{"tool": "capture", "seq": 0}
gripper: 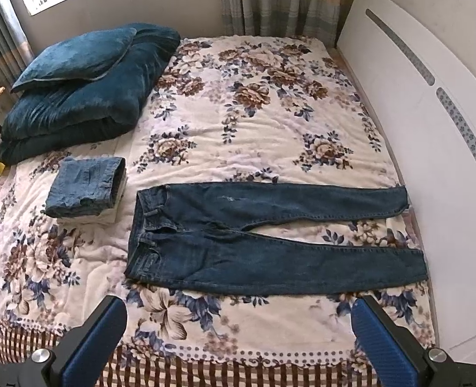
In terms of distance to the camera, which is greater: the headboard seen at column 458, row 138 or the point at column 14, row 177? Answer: the point at column 14, row 177
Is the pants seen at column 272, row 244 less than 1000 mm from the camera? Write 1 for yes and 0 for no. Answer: 1
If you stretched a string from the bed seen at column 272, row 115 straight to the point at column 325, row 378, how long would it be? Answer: 910 mm
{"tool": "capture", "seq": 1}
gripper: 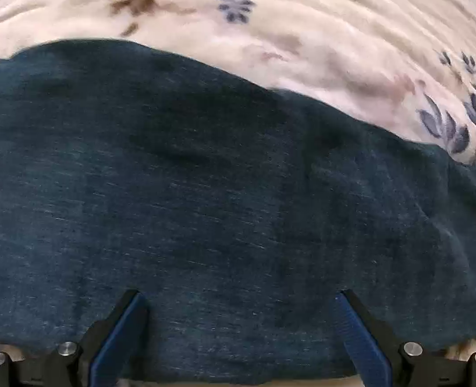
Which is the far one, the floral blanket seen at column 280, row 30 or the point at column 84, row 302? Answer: the floral blanket seen at column 280, row 30
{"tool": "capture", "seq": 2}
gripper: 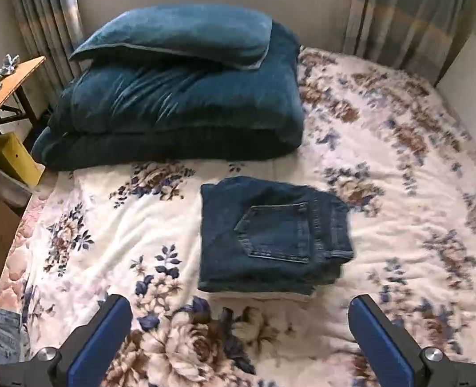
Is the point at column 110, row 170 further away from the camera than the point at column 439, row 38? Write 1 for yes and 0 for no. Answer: 0
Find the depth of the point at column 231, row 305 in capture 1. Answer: 117 mm
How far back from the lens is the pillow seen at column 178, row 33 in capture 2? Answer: 705 mm
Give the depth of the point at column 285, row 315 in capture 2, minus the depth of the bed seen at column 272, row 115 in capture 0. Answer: -538 mm
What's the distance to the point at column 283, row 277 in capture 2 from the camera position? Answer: 458 mm
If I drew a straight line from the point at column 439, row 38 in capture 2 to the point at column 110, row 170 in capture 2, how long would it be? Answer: 1787 mm
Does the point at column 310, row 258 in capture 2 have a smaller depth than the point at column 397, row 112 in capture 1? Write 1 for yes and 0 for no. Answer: 0
